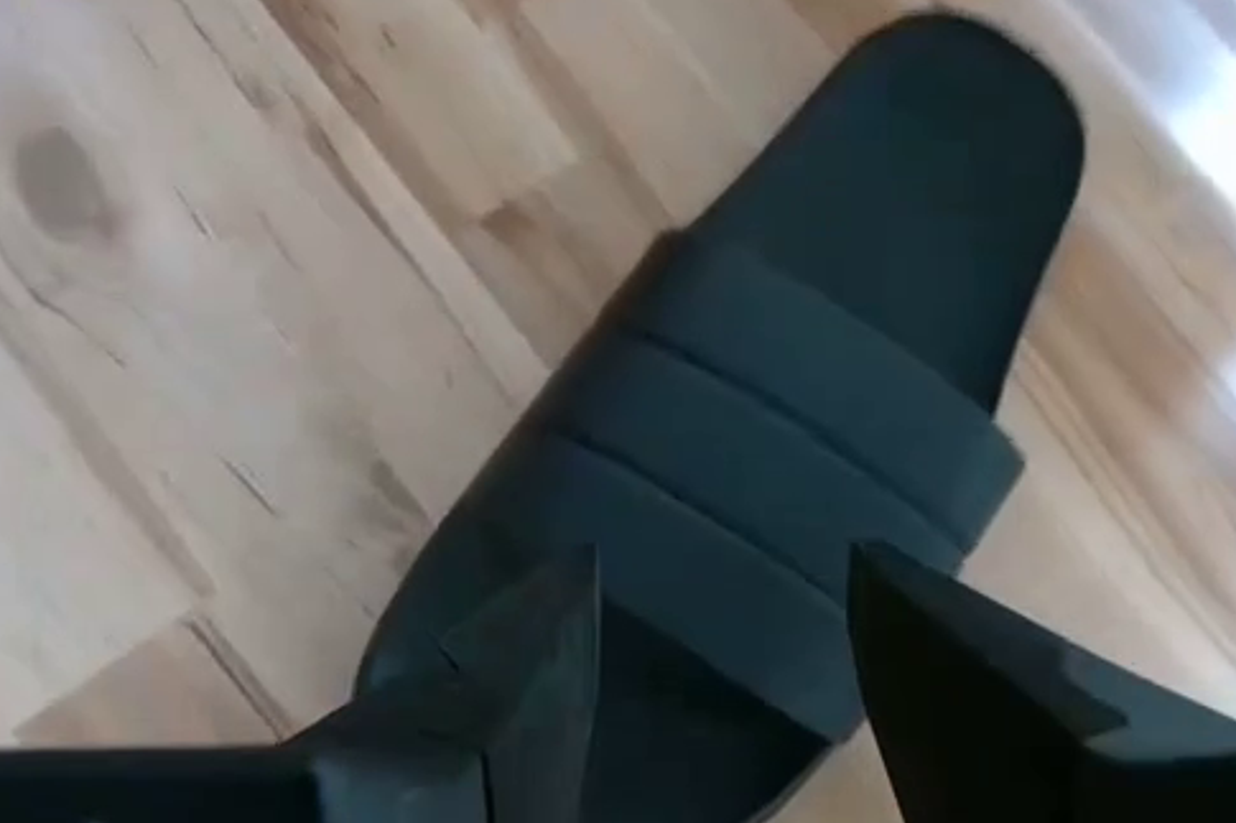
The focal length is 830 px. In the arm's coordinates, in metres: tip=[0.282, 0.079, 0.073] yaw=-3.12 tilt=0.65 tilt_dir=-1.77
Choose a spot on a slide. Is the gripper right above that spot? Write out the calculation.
Slide: at (847, 355)
Going straight down, the gripper lands at: (651, 607)
Error right in the image ≈ 0.043 m
Error up in the image ≈ 0.055 m
Image right, in the arm's axes = (cos(yaw), sin(yaw)) = (cos(-3.12), sin(-3.12)) = (-1.000, -0.022)
Image up, in the arm's axes = (-sin(yaw), cos(yaw)) = (0.022, -1.000)
Move = error right × image right + error up × image up = 0.043 × (-1.000, -0.022) + 0.055 × (0.022, -1.000) = (-0.042, -0.056) m
New position = tip + move = (0.282, 0.079) + (-0.042, -0.056) = (0.240, 0.023) m
Distance to move = √((-0.042)² + (-0.056)²) = 0.070 m
Lined up (within 0.02 m)? 0.070 ≥ 0.02, so no
